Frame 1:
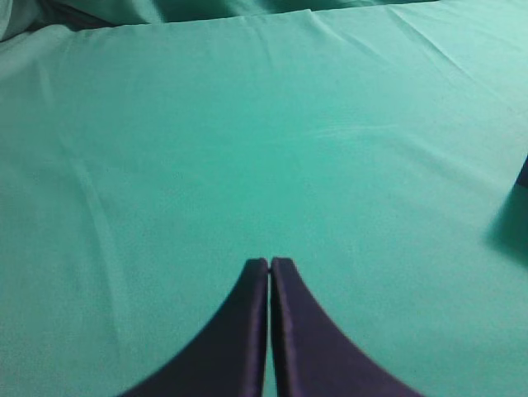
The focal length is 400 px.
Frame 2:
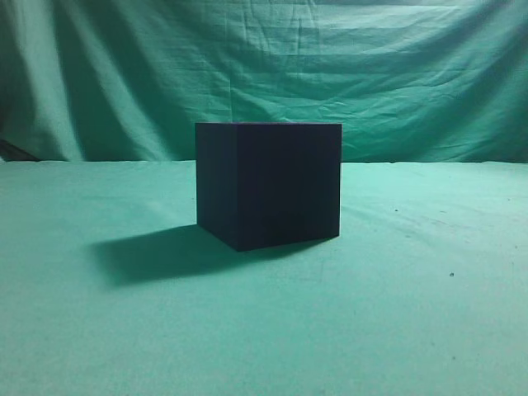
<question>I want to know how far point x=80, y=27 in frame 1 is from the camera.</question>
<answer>59.5 cm</answer>
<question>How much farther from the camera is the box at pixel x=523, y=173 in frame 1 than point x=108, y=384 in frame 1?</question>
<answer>9.1 cm</answer>
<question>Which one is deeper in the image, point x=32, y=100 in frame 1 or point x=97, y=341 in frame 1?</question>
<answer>point x=32, y=100 in frame 1</answer>
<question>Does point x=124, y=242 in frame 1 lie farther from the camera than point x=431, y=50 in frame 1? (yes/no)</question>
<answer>no</answer>
